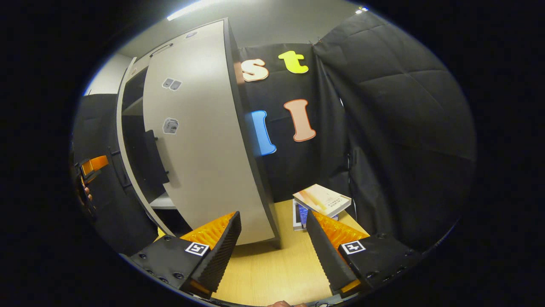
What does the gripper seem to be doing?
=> It seems to be open and facing the stacked books, perhaps about to pick one up, though the exact task isn't clear.
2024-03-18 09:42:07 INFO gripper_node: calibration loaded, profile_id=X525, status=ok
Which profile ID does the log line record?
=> The log line records profile ID X525.
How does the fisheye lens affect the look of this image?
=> It shows a round view with dark corners and curved, distorted edges.
Less than 11 centimeters between the lens and the spot at x=202, y=151? Answer yes or no.
=> No
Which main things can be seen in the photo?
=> Gripper fingers, books, colourful letters, black cloth, a large grey panel and a wooden surface.
